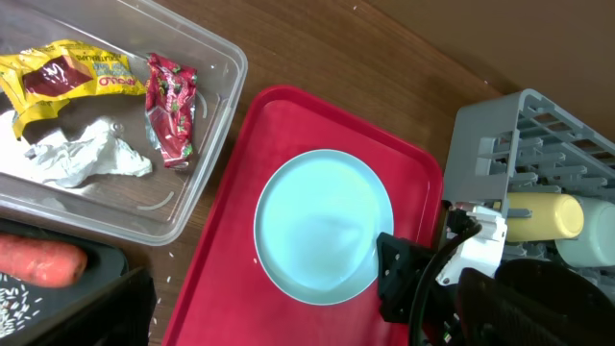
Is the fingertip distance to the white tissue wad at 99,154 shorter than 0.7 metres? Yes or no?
Yes

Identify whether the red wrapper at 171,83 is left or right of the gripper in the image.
left

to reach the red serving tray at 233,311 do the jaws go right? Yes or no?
No

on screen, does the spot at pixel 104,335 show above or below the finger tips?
Below

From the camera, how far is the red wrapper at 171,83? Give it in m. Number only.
0.329

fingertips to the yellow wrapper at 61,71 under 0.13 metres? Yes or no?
No

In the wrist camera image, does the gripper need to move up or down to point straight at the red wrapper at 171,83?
up

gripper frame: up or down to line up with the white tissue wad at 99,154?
down

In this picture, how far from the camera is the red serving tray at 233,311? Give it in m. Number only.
0.344

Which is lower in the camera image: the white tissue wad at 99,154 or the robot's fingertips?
The robot's fingertips

